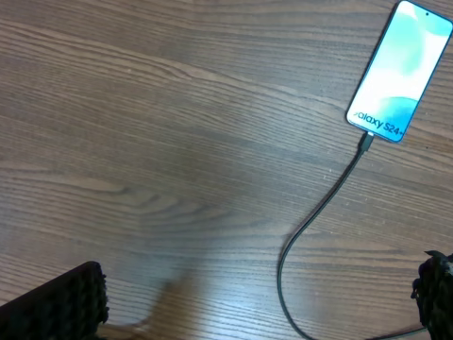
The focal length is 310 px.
* **left or right from the fingertips to the phone:** right
* **Gripper-view vertical move to the phone:** up
* **the phone along-axis offset from the gripper tips:** 0.316 m
